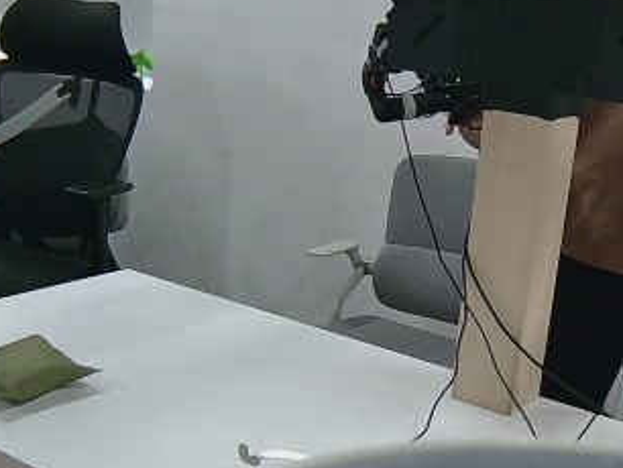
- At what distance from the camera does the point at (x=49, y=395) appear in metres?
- The camera sees the point at (x=49, y=395) at a depth of 1.2 m.
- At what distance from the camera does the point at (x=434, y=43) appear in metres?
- The camera sees the point at (x=434, y=43) at a depth of 1.2 m.
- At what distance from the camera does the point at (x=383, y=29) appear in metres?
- The camera sees the point at (x=383, y=29) at a depth of 1.3 m.
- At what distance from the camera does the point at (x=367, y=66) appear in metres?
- The camera sees the point at (x=367, y=66) at a depth of 1.3 m.
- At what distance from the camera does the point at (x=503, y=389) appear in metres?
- The camera sees the point at (x=503, y=389) at a depth of 1.2 m.
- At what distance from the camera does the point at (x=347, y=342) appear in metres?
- The camera sees the point at (x=347, y=342) at a depth of 1.5 m.
